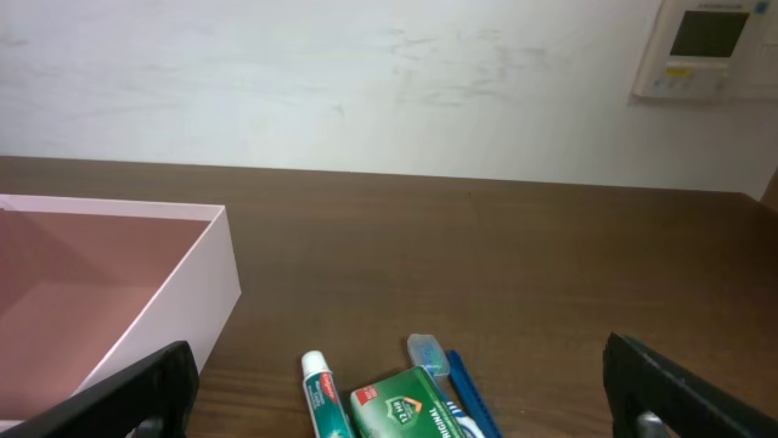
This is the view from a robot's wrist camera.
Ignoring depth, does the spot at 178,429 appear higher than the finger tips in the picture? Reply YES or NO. NO.
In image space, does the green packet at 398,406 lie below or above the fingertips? Below.
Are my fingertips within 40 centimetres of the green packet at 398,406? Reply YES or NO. YES.
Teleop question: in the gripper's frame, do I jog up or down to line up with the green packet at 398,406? Down.
